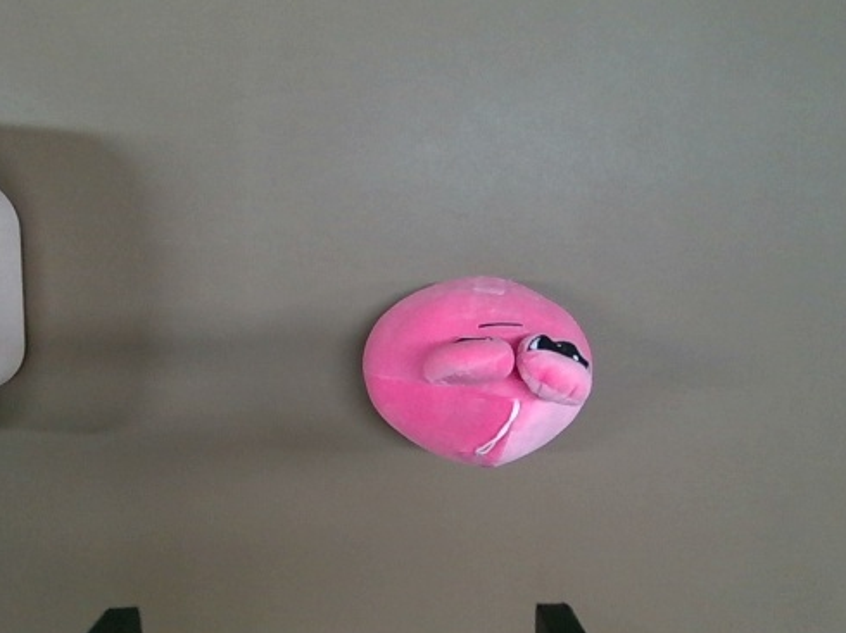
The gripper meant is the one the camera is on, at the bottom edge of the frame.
Report the hot-pink toy's offset above or below the gripper's aim line in the tool frame. Give it in centimeters. Just the number. Use signs: + is down. -> -3.4
What depth would a depth sensor at the camera report for the hot-pink toy? Give it in centimeters. Just the number. -> 43.9
What lateral offset do the fingertips have to make up to be aligned with the hot-pink toy? Give it in centimeters. Just the number. Positive means right. -> 7.5
